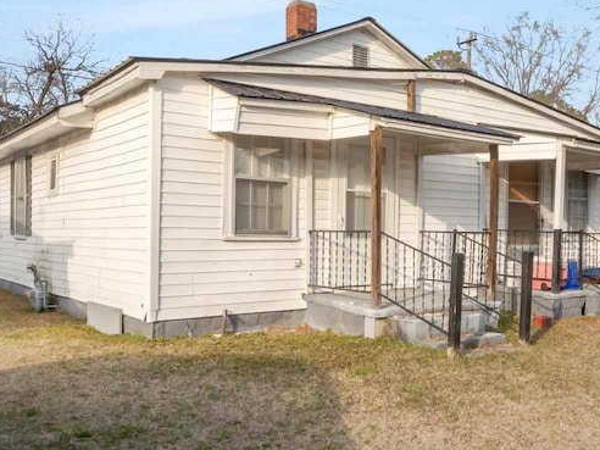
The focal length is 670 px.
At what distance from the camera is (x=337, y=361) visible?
7.14 meters

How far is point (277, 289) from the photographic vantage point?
9.00 meters

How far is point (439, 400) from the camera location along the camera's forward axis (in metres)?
5.85

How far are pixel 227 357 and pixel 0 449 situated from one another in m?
3.01

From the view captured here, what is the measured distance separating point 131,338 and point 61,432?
133 inches

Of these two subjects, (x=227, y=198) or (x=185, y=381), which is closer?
(x=185, y=381)

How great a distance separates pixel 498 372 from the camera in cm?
682

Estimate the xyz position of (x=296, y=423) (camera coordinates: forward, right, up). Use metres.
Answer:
(5.23, -0.02, -1.54)

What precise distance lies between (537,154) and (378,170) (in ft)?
13.5

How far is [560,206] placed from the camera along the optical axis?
10.4 metres

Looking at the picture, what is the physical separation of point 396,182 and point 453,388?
4.50 meters

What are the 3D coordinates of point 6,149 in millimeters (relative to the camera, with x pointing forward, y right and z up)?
(13597, -5914, 1528)

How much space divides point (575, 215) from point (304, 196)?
6928 millimetres

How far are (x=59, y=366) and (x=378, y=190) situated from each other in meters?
4.01

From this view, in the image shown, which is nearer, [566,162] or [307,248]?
[307,248]

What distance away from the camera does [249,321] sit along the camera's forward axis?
877cm

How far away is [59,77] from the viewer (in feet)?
121

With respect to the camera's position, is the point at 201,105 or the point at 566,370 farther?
the point at 201,105

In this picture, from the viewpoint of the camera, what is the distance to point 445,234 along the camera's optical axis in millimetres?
10880

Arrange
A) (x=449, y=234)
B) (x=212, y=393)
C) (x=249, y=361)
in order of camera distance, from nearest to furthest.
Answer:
(x=212, y=393), (x=249, y=361), (x=449, y=234)

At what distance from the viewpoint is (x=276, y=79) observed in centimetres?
927

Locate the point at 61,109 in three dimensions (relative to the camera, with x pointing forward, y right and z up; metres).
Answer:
(10.05, -3.57, 1.74)

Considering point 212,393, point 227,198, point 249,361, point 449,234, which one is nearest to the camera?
point 212,393
